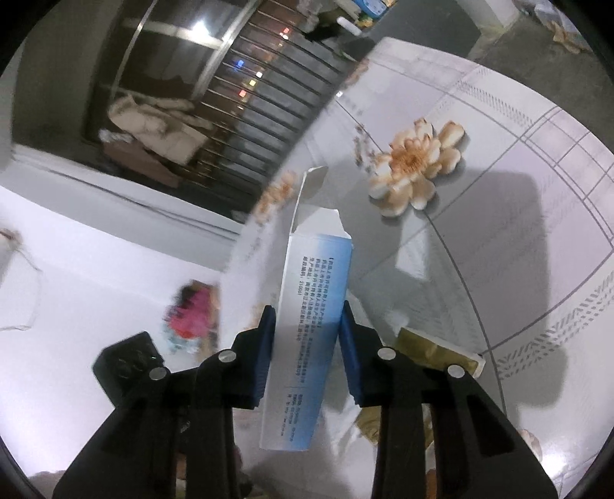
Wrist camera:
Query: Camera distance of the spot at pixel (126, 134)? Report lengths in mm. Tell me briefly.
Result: The camera is separated from the spot at pixel (126, 134) by 1416mm.
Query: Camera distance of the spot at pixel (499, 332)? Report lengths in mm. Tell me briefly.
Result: The camera is separated from the spot at pixel (499, 332) by 89mm.
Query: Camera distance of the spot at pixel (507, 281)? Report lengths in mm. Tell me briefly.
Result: The camera is separated from the spot at pixel (507, 281) by 93mm.
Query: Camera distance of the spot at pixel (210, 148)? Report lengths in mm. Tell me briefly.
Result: The camera is separated from the spot at pixel (210, 148) by 2158mm.
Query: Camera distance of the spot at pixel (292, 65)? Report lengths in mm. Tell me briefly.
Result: The camera is separated from the spot at pixel (292, 65) by 1682mm.
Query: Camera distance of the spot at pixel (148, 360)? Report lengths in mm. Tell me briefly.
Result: The camera is separated from the spot at pixel (148, 360) by 186mm.
